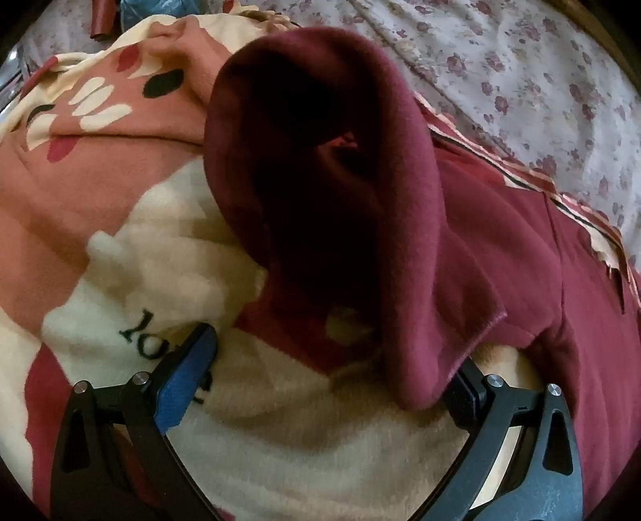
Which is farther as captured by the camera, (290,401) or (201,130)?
(201,130)

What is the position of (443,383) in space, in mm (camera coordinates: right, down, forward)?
(43, 41, 70)

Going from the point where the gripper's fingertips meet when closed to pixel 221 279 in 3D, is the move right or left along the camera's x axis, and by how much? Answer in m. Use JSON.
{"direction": "left", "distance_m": 0.044}

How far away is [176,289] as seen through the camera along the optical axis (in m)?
0.099

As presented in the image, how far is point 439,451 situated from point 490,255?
0.331 ft

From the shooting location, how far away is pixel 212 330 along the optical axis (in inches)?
3.89

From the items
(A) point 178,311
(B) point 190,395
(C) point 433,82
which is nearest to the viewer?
(B) point 190,395

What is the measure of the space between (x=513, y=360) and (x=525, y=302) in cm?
3.2

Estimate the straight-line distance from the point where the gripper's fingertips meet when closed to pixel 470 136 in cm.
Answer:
26.3

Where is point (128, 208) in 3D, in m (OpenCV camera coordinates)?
(-0.094, -0.027, 0.094)

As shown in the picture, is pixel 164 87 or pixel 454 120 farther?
pixel 454 120

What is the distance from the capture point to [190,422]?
7.9 centimetres

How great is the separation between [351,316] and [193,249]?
8.1cm

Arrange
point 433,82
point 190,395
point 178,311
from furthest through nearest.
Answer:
point 433,82 > point 178,311 > point 190,395

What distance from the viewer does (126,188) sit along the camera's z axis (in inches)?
3.75

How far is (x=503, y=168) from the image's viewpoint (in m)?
0.202

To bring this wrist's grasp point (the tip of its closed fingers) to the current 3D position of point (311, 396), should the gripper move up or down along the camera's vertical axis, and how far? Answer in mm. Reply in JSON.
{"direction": "down", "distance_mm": 21}

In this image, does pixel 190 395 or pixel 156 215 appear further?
pixel 156 215

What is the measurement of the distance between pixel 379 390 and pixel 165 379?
84 millimetres

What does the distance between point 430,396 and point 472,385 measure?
0.015 m

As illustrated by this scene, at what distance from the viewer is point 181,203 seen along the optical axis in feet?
0.365

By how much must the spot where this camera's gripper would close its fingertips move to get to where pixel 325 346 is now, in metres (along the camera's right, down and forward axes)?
(0.004, 0.003, -0.024)

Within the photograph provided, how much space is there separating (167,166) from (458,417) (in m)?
0.178

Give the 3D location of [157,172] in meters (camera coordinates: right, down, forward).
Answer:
(-0.088, -0.049, 0.108)

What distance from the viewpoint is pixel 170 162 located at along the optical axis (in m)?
0.114

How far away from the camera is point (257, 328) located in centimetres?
10.9

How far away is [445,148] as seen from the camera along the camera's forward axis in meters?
0.211
